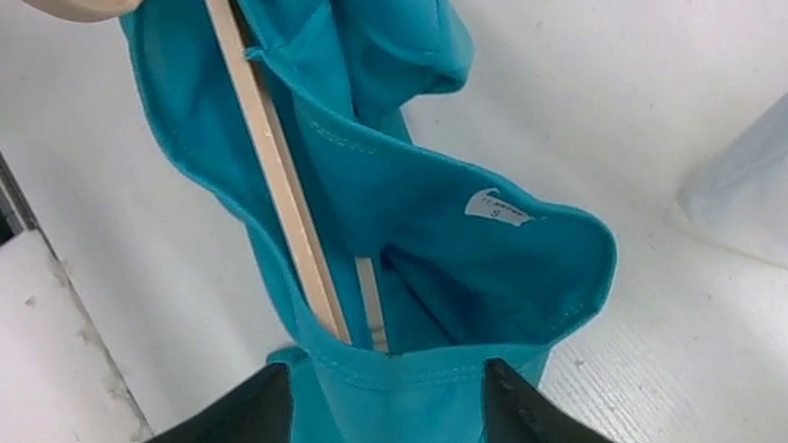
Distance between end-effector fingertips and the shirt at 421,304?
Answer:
about 19.7 centimeters
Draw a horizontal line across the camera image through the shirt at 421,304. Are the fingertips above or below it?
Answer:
below
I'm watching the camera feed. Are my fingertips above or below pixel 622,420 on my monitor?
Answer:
above
